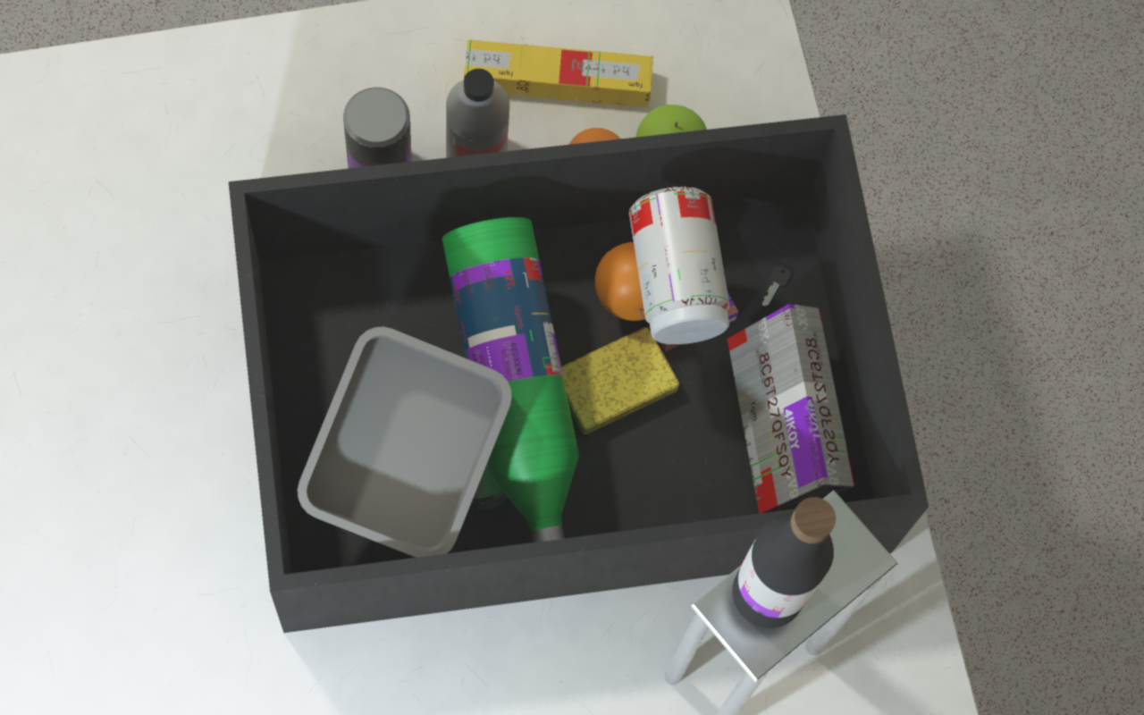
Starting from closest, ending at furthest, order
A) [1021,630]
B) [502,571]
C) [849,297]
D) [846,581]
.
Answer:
[846,581] < [502,571] < [849,297] < [1021,630]

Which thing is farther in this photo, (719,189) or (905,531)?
(719,189)

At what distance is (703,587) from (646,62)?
1.834 feet

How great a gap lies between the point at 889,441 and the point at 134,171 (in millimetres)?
821

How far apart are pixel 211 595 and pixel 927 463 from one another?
3.685 feet

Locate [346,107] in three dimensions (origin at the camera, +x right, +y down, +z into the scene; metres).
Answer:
(-0.223, -0.247, 2.067)

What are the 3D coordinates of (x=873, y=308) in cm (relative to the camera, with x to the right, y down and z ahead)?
(28.4, -4.6, 197.2)

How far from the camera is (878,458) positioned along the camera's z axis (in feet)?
6.626

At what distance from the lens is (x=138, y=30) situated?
9.605 feet

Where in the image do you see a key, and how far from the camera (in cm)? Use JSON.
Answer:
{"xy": [777, 281], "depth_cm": 215.3}

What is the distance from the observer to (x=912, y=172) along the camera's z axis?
2.922 metres

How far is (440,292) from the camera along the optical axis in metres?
2.131

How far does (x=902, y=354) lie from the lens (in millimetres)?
2829

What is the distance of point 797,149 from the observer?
81.43 inches

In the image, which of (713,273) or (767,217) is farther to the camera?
(767,217)

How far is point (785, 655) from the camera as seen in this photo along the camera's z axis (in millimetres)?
1702

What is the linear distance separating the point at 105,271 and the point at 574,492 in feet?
1.728

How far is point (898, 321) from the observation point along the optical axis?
2.845 meters
